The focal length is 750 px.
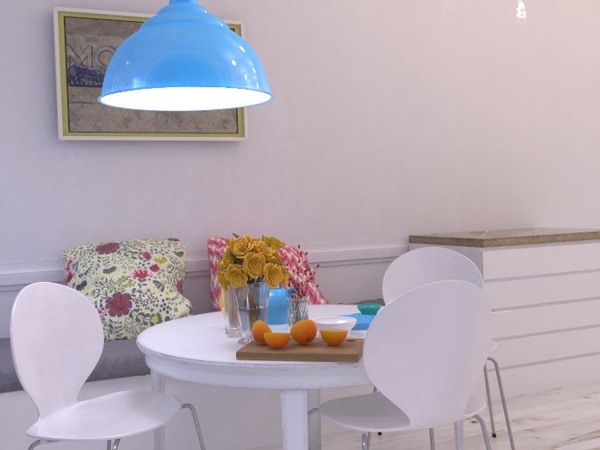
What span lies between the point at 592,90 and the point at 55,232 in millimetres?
3670

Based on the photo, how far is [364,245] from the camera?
14.2 feet

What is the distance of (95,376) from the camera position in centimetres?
290

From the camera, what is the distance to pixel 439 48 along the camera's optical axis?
4.56 m

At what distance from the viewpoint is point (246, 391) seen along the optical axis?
3.22 metres

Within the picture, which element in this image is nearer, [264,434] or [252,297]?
[252,297]

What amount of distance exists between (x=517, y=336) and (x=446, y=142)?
1284mm

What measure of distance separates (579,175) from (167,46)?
146 inches

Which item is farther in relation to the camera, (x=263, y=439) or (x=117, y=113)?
(x=117, y=113)

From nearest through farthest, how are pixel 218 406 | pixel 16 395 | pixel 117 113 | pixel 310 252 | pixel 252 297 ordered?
pixel 252 297, pixel 16 395, pixel 218 406, pixel 117 113, pixel 310 252

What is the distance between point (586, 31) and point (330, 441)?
3.42m

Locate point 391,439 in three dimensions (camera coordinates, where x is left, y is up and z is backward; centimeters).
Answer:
(-40, -95, -331)

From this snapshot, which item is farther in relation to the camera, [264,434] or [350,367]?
[264,434]

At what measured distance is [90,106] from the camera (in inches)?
141

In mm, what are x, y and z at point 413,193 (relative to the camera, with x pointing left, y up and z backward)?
(-684, 189, -4495)

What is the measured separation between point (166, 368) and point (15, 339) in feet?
1.46

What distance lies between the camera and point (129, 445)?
2.99 m

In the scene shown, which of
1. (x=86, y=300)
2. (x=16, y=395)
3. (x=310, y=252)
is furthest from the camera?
(x=310, y=252)

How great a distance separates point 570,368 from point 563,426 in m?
0.77

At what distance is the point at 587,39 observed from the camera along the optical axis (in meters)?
5.12

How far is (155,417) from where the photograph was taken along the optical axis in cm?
222

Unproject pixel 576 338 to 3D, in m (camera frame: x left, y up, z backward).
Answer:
(-1.52, -0.63, -4.15)

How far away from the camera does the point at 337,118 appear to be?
4.25 meters
